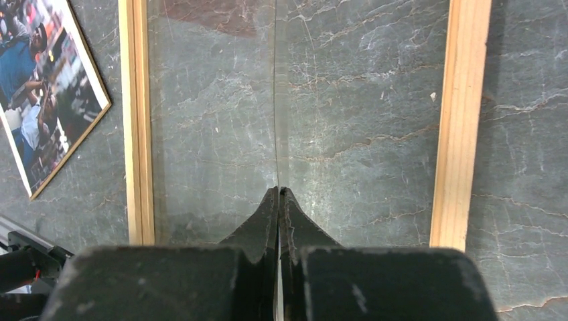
Input: If you measured from the camera, would the spot at column 349, row 125 or the spot at column 114, row 53 be closer?
Output: the spot at column 349, row 125
Input: For this image, is the camera closer to the spot at column 395, row 234 or not, when compared with the spot at column 20, row 223? Write 1 for yes and 0 for no.
Output: 1
Input: In the actual world, the spot at column 385, row 185 is how far from the spot at column 349, row 125, in cm?
Output: 5.3cm
Input: How far from the camera would you say the spot at column 385, row 185 is, in cm?
Output: 21.4cm
